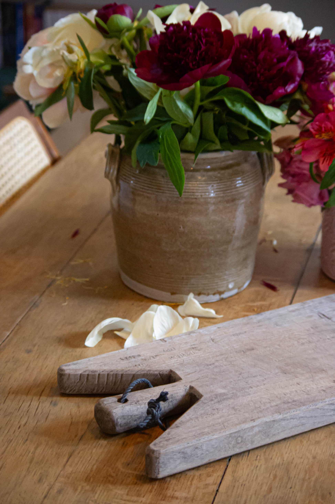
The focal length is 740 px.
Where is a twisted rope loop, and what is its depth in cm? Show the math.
Position in the image: (151, 406)
Opposite edges: (135, 379), (162, 430)
Size in pixels = sqrt((162 - 135)^2 + (430 - 379)^2) = 58 px
Real size: about 6.5 cm
Depth = focal length * real size / size in pixels = 740 * 6.5 / 58 = 82.9 cm
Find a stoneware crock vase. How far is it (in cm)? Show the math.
Position in the image: (188, 224)
Opposite edges: (117, 251), (262, 194)
Size in pixels = sqrt((262 - 117)^2 + (251 - 194)^2) = 156 px
Real size: about 22.2 cm
Depth = focal length * real size / size in pixels = 740 * 22.2 / 156 = 105.3 cm
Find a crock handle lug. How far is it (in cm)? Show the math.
Position in the image: (112, 165)
Opposite edges: (111, 143), (113, 194)
Size in pixels = sqrt((113 - 111)^2 + (194 - 143)^2) = 51 px
Real size: about 7.3 cm
Depth = focal length * real size / size in pixels = 740 * 7.3 / 51 = 105.9 cm
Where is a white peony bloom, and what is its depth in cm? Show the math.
Position in the image: (54, 63)
Opposite edges: (32, 104), (79, 14)
Size in pixels = sqrt((79 - 32)^2 + (104 - 14)^2) = 102 px
Real size: about 14.0 cm
Depth = focal length * real size / size in pixels = 740 * 14.0 / 102 = 101.6 cm
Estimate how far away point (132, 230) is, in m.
1.064
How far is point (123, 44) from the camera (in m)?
1.010
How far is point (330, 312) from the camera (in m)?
0.999
